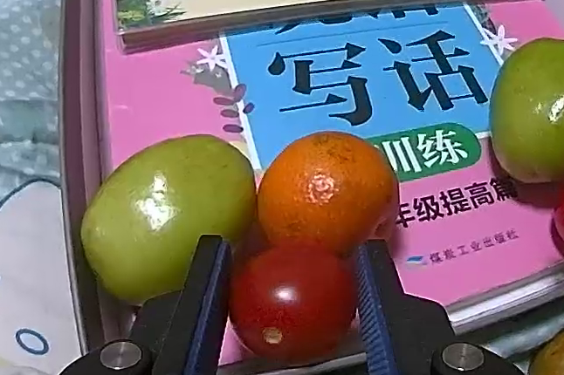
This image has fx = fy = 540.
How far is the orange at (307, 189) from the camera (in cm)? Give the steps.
Physical span ≈ 3.6 cm
Opposite edges: (260, 182), (396, 202)
Span in the image = √((396 − 260)² + (202 − 182)²) = 137 px
Depth = focal length × physical span ÷ span in the image = 540 × 3.6 ÷ 137 = 14.2 cm
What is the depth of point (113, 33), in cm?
20.5
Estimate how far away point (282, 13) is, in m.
0.214
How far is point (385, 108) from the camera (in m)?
0.197
